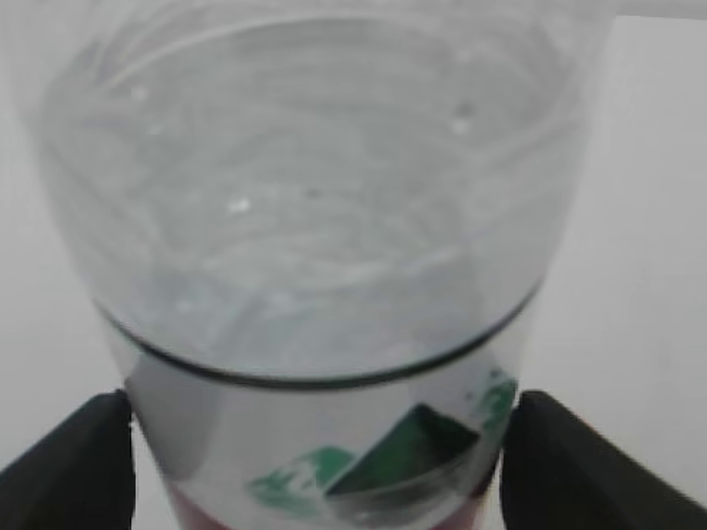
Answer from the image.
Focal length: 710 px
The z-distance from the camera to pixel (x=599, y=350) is 23 cm.
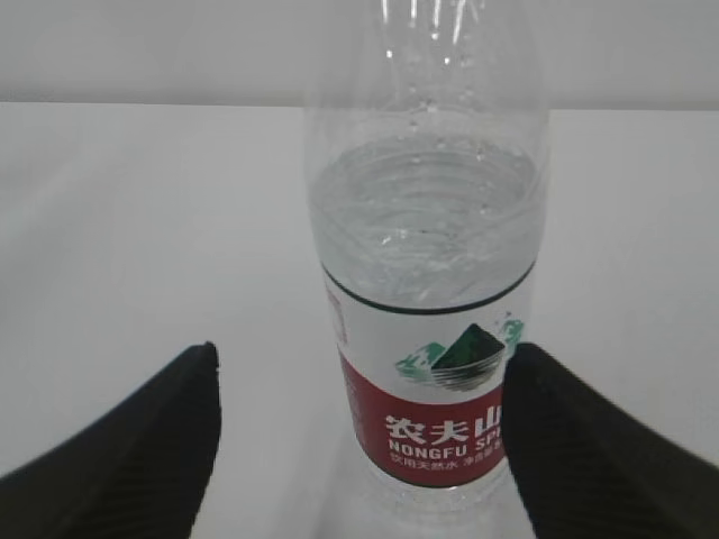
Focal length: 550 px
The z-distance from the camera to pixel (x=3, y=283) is 36 cm.
